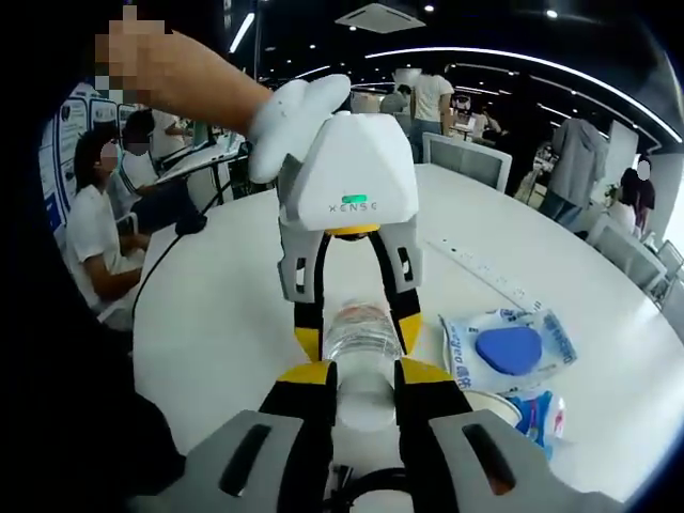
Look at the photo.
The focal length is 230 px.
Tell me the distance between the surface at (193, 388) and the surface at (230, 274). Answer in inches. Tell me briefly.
Going straight from the surface at (193, 388) to the surface at (230, 274) covers 8.2 inches.
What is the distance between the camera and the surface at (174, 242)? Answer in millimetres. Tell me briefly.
The surface at (174, 242) is at a depth of 409 millimetres.
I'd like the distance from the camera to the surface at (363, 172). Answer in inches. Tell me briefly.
The surface at (363, 172) is at a depth of 3.3 inches.
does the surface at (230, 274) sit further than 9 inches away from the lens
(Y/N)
Y.
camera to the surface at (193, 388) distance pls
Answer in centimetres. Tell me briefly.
The surface at (193, 388) sits 18.5 centimetres from the camera.
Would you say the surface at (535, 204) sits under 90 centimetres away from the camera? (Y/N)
N.
